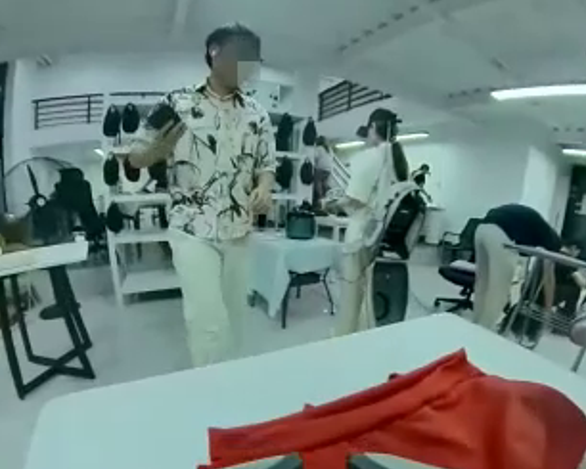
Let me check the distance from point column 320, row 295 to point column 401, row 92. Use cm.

320.1 centimetres

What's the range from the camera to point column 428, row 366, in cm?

32.9 centimetres

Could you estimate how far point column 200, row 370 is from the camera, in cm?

37.9 centimetres

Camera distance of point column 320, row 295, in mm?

2980 millimetres

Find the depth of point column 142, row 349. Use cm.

180.5 centimetres

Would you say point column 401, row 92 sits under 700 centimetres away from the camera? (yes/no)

yes

